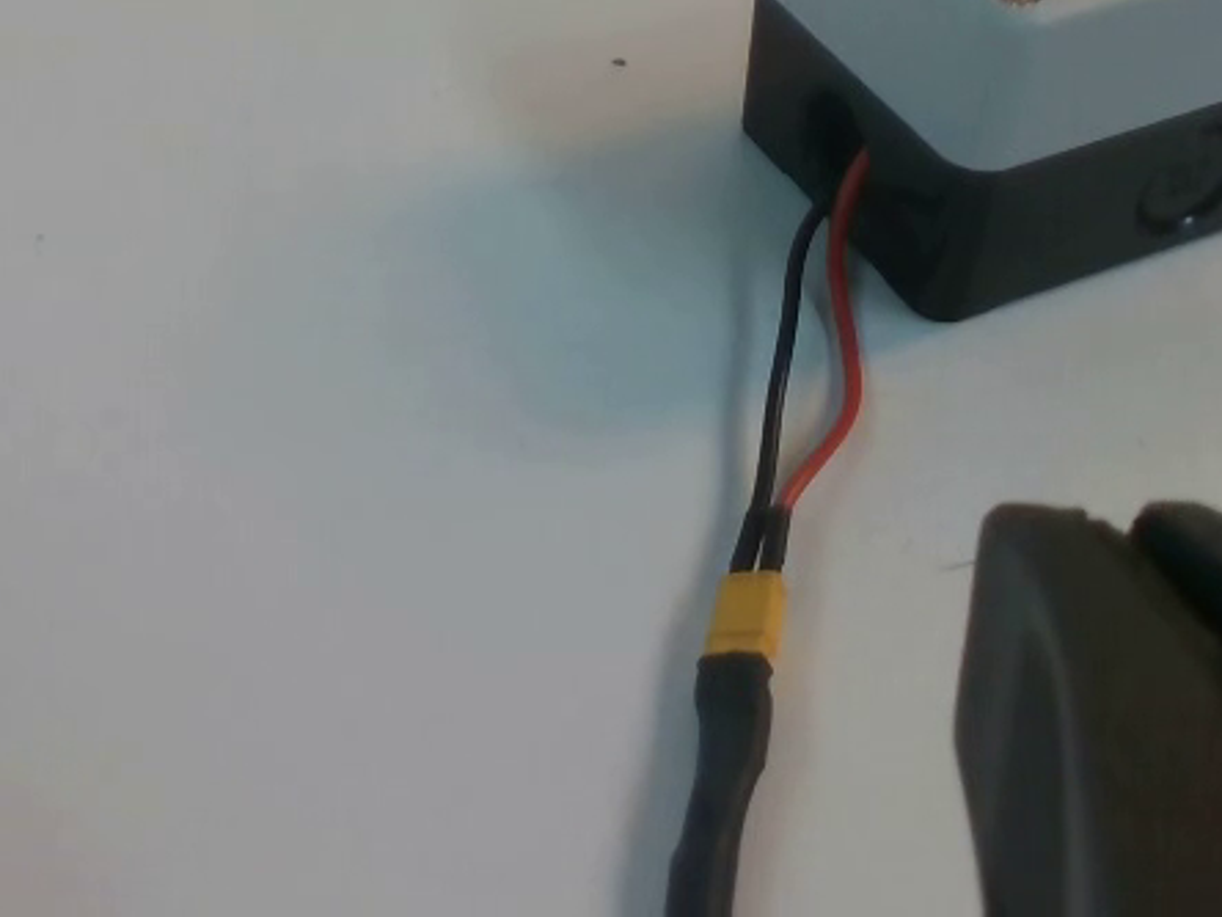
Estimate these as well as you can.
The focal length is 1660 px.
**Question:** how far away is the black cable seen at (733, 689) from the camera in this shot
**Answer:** Roughly 243 millimetres.

